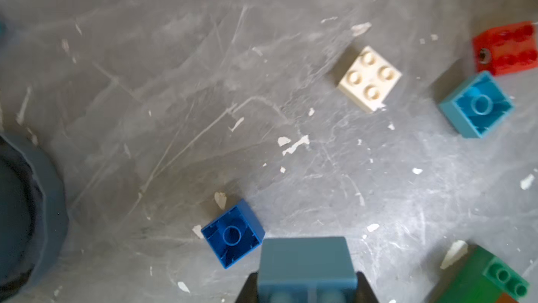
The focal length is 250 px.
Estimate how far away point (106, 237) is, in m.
0.201
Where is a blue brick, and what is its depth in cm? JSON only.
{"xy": [307, 276], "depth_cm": 7.9}
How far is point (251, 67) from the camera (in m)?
0.199
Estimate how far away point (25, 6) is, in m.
0.201
